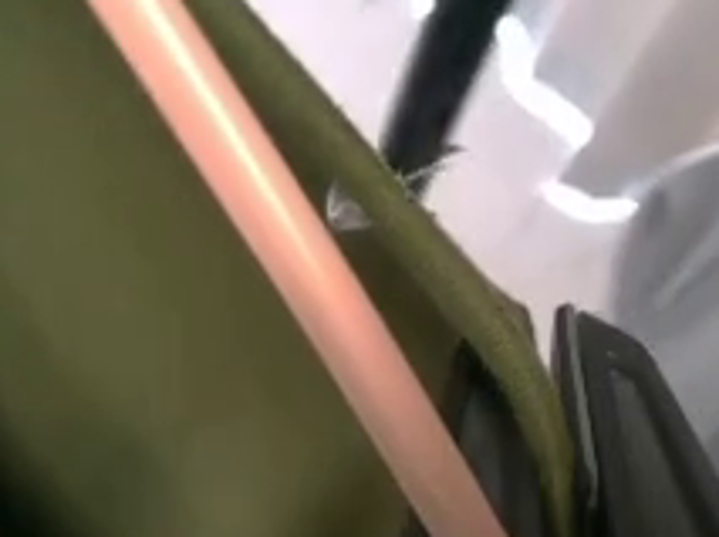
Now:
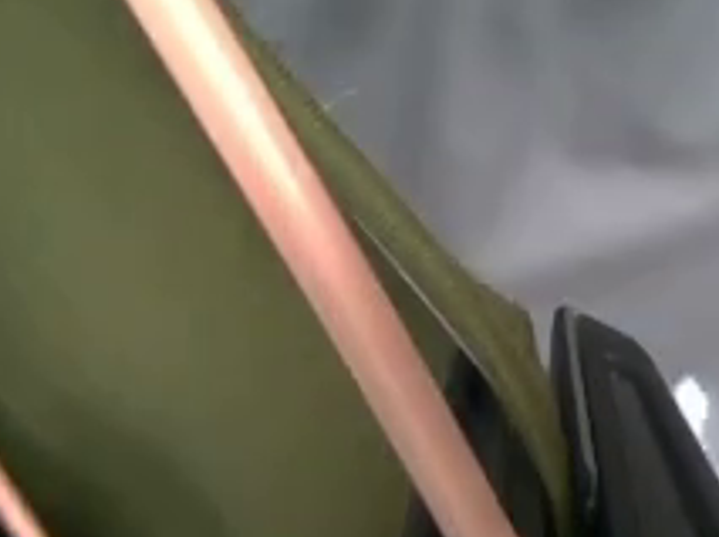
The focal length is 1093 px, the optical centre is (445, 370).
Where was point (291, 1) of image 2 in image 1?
out of view
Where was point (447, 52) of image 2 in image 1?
out of view
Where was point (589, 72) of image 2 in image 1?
out of view
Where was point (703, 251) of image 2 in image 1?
out of view
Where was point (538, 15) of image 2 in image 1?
out of view
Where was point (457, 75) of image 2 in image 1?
out of view
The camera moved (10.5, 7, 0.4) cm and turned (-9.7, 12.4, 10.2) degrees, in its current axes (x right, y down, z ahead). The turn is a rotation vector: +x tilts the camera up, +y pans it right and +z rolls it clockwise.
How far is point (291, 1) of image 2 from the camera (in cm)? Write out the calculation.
In image 1: out of view, so can't triangulate
Estimated depth ≈ 38.4 cm
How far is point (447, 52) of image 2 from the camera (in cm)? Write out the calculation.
In image 1: out of view, so can't triangulate
Estimated depth ≈ 42.6 cm
